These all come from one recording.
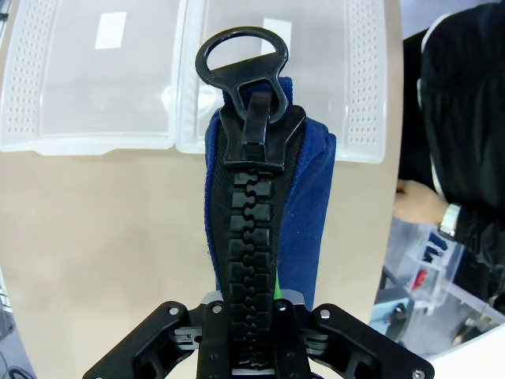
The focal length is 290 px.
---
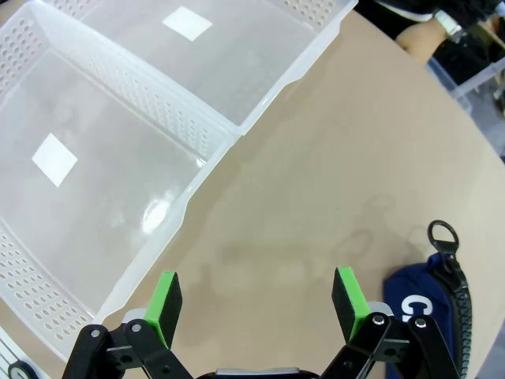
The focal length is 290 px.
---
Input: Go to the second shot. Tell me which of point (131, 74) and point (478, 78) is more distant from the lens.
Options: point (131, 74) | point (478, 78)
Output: point (478, 78)
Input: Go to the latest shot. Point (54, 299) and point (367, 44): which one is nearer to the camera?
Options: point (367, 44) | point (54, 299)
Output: point (54, 299)
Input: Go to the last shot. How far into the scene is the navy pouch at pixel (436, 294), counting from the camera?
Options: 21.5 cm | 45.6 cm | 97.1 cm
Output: 21.5 cm
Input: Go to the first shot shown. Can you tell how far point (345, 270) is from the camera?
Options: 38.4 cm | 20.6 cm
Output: 38.4 cm
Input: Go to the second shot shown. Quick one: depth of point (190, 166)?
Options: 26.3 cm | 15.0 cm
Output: 26.3 cm
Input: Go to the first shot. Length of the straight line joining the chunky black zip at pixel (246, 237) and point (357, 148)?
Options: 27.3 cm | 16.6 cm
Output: 27.3 cm
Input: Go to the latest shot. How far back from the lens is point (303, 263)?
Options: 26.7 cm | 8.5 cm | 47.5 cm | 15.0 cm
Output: 26.7 cm
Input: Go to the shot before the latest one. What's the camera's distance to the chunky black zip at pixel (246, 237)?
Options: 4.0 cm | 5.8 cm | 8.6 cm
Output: 8.6 cm
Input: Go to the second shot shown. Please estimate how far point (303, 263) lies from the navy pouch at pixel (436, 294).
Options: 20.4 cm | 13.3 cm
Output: 13.3 cm
